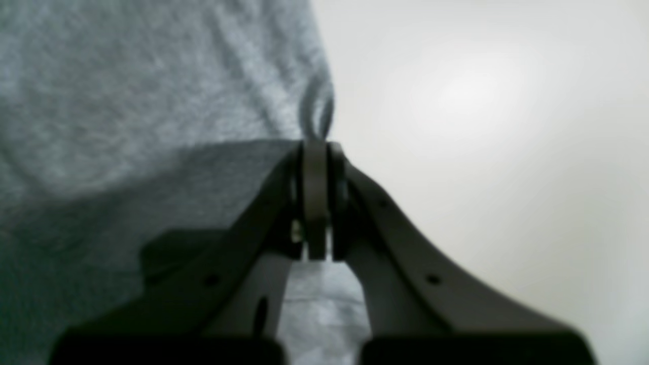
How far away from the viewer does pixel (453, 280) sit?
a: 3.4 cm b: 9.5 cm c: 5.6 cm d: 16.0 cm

c

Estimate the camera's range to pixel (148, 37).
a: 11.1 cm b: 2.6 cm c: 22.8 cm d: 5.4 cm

a

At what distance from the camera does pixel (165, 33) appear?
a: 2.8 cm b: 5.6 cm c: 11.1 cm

c

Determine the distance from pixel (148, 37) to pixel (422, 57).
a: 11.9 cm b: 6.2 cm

a

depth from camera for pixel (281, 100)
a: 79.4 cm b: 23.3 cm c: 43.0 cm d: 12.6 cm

d

